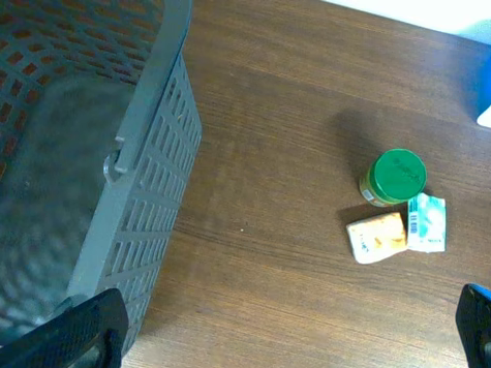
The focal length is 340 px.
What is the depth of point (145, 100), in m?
0.229
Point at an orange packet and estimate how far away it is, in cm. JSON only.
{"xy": [376, 237], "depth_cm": 46.4}
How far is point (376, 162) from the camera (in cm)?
42.4
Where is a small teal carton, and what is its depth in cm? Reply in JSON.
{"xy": [428, 221], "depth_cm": 45.6}
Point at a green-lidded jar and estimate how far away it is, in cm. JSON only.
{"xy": [397, 176], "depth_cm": 42.1}
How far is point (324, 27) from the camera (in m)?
0.545
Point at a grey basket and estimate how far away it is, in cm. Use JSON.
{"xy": [67, 155], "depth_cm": 47.6}
